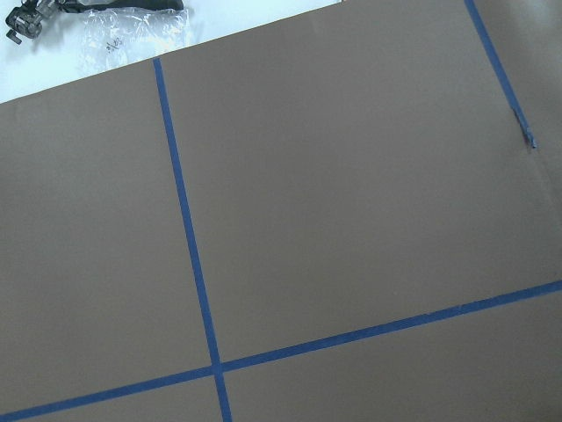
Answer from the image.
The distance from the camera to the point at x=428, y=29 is 496 mm.
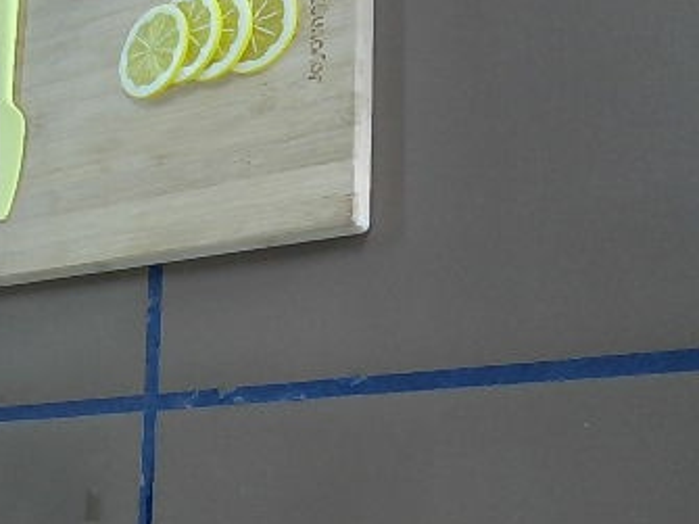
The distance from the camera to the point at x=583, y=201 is 467 mm.
